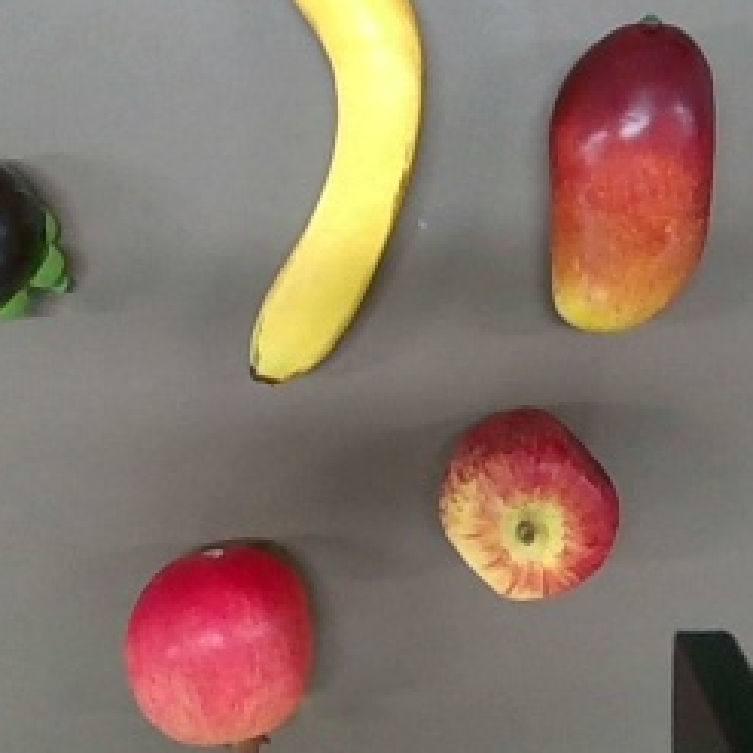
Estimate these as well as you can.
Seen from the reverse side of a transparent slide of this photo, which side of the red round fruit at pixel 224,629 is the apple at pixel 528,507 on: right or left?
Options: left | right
left
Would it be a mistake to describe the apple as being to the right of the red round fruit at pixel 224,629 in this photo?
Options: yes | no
no
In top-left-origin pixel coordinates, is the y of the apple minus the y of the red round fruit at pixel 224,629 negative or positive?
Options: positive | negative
negative
